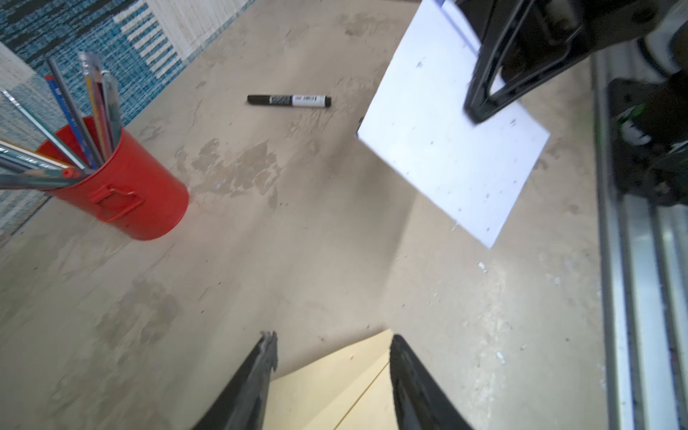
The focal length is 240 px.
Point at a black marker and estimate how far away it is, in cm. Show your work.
Pixel: (256, 99)
Opposite edges: (247, 99), (330, 101)
Size in the image = sqrt((330 - 247)^2 + (101 - 99)^2) = 83 px
Actual size ≈ 14.1 cm
Distance from the camera = focal length * actual size / size in the image = 240 * 14.1 / 83 = 40.8 cm
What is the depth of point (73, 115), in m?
0.23
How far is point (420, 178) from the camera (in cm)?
14.0
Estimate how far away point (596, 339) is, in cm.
22.2
